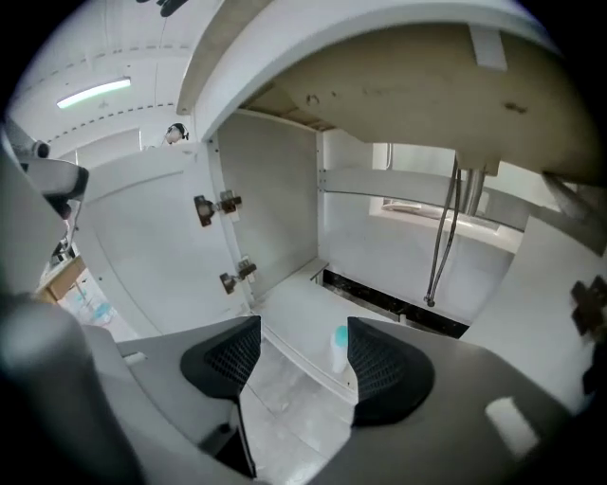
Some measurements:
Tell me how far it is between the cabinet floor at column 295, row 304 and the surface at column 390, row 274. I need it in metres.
Around 0.401 metres
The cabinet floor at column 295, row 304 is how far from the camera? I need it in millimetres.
Around 411 millimetres
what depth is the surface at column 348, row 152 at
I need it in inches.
Around 17.9 inches
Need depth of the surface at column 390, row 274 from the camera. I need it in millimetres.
Around 530 millimetres
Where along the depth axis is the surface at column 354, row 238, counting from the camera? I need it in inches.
Around 22.9 inches
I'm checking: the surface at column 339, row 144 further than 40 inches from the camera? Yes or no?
No
